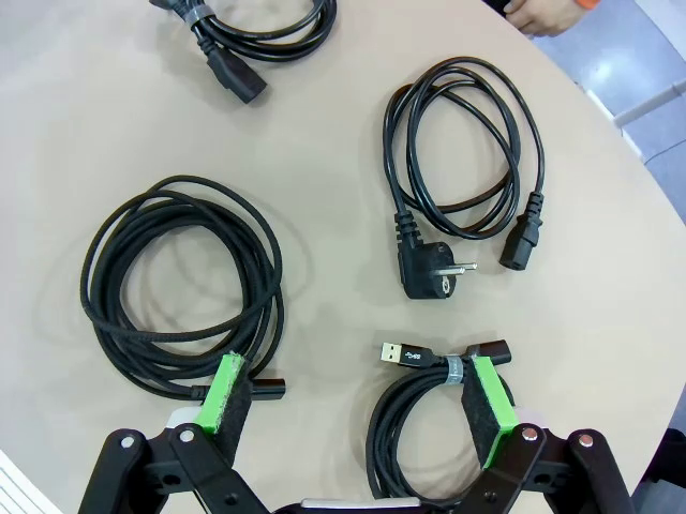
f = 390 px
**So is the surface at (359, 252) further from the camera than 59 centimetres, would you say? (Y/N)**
N

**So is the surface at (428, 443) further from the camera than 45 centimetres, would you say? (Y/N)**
N

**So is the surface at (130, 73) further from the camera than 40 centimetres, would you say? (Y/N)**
N

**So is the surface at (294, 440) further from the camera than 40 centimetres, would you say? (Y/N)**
N

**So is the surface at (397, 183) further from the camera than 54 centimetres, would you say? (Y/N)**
N

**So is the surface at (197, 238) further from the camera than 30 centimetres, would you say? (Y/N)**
N

